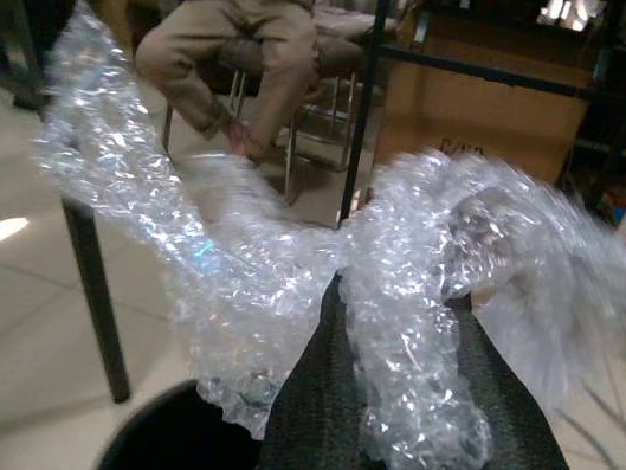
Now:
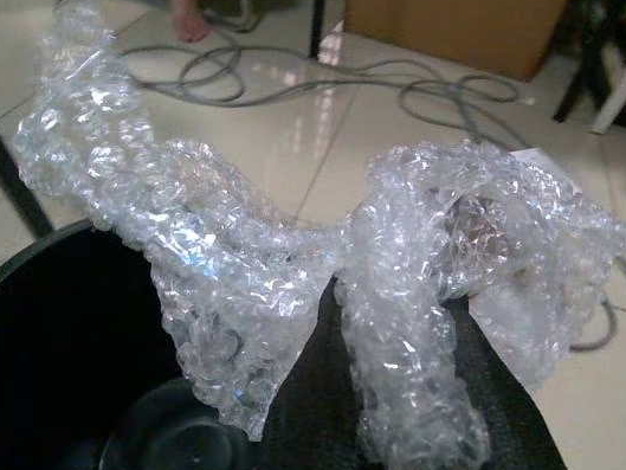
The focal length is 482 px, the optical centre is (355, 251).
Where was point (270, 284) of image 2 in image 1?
moved
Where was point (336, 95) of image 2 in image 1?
hidden
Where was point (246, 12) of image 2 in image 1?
[288, 189]
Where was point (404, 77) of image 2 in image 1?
hidden
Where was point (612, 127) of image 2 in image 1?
hidden
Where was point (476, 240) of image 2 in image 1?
moved
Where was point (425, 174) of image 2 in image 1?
moved
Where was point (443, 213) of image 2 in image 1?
moved
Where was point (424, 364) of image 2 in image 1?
moved
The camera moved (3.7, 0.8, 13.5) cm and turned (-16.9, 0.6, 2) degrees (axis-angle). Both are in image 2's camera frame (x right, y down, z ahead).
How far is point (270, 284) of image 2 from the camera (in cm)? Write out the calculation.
Same point in image 1: it moved, so can't triangulate
Estimated depth ≈ 12.2 cm
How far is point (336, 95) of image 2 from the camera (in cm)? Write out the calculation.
Same point in image 1: hidden, so can't triangulate
Estimated depth ≈ 103.3 cm
